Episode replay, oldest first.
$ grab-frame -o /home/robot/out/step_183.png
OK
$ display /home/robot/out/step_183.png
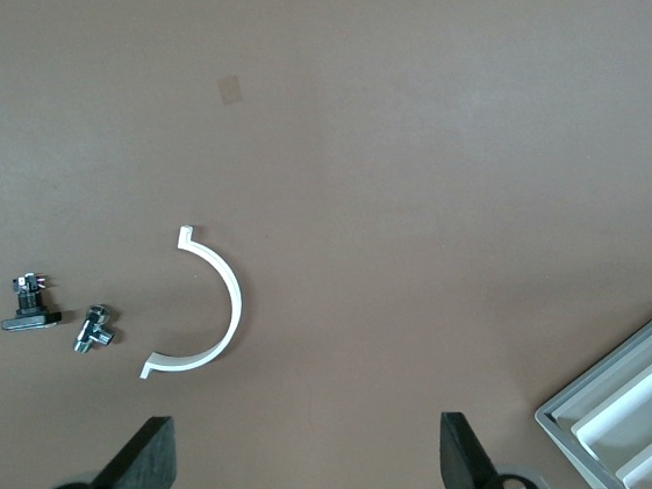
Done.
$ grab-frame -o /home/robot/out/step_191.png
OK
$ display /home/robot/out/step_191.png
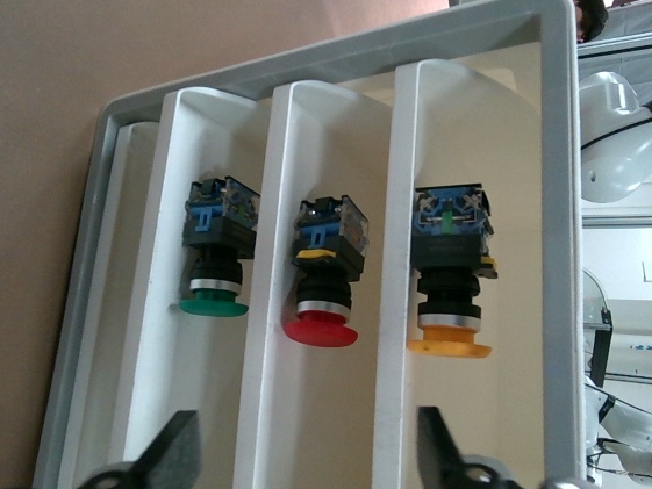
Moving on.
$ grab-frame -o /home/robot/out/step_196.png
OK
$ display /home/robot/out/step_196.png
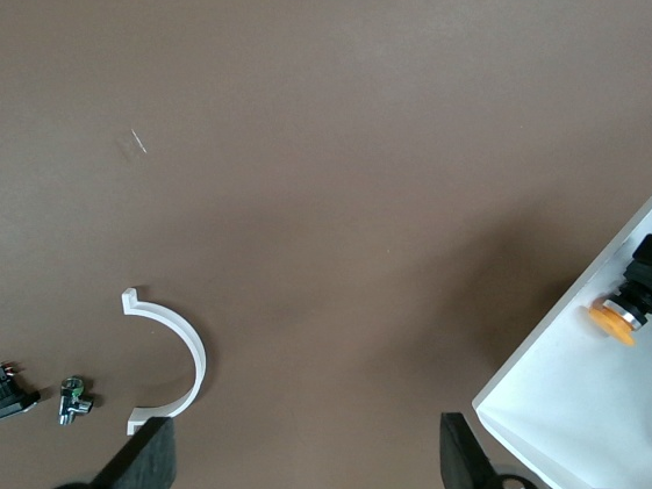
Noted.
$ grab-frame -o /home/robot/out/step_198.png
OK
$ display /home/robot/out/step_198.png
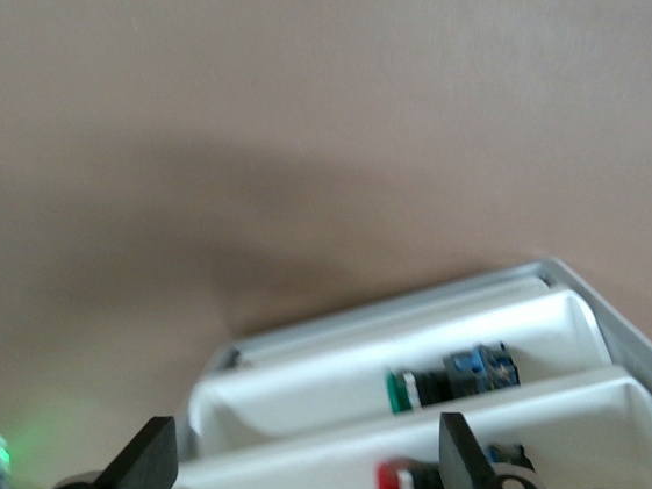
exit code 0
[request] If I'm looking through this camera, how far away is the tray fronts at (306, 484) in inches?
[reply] 9.5
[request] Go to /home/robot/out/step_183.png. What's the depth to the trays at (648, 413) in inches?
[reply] 19.4
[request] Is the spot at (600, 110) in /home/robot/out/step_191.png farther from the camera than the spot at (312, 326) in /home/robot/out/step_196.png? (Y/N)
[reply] Y
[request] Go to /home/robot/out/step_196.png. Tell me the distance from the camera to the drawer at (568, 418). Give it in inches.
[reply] 14.3
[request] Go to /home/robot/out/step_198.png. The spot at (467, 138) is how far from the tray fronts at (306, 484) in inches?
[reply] 9.7
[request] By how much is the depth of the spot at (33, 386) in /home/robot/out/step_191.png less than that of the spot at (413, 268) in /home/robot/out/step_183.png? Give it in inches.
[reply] 11.3
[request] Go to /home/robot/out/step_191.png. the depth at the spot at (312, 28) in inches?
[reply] 22.0
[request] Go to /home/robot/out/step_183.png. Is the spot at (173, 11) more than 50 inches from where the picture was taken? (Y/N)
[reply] N
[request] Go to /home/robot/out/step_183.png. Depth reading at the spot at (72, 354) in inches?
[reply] 22.0
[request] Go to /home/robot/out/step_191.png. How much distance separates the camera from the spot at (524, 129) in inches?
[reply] 9.7
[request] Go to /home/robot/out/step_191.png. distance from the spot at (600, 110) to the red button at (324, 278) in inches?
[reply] 24.3
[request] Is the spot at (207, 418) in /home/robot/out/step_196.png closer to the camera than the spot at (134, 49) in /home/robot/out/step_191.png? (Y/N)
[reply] N
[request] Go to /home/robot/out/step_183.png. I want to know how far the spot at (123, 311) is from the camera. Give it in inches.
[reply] 21.8
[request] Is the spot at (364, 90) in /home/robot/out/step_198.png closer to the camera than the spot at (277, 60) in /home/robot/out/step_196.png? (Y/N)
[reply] Y
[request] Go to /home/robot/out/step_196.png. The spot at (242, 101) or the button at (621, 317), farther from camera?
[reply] spot at (242, 101)
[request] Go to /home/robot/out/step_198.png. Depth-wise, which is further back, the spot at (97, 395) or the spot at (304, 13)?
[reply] spot at (97, 395)
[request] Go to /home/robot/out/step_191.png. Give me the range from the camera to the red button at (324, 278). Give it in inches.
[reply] 9.2
